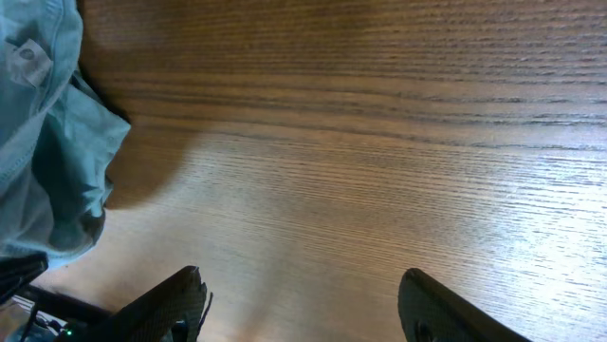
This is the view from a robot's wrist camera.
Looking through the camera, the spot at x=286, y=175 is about 7.3 inches away.
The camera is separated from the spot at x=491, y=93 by 4.8 inches.
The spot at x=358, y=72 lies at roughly 5.4 inches from the camera.
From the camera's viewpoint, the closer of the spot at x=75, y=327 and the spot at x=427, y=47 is the spot at x=427, y=47.
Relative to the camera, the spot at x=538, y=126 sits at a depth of 4.8 inches.
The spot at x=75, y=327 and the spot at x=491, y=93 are 23.8 inches apart.
